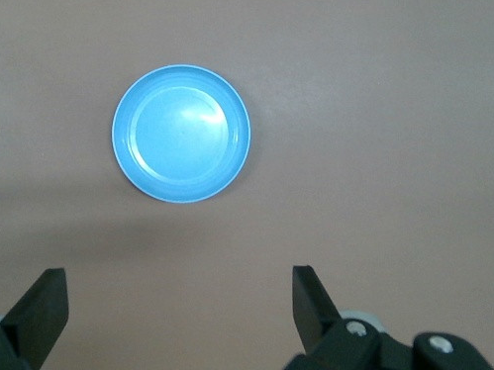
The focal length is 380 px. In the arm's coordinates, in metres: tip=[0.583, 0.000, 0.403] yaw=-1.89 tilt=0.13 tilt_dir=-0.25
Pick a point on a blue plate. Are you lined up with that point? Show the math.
Blue plate: pixel (181, 130)
Going straight down, the gripper lands at: (198, 177)
Offset right in the image ≈ -0.024 m
Offset up in the image ≈ 0.069 m
Image right, in the arm's axes = (cos(yaw), sin(yaw)) = (cos(-1.89), sin(-1.89)) = (-0.314, -0.949)
Image up, in the arm's axes = (-sin(yaw), cos(yaw)) = (0.949, -0.314)
Move = offset right × image right + offset up × image up = -0.024 × (-0.314, -0.949) + 0.069 × (0.949, -0.314) = (0.073, 0.001) m
Target = tip + move = (0.583, 0.000) + (0.073, 0.001) = (0.656, 0.001) m
Length of the move = √(0.073² + 0.001²) = 0.073 m
Lined up (within 0.02 m)? 0.073 ≥ 0.02, so no
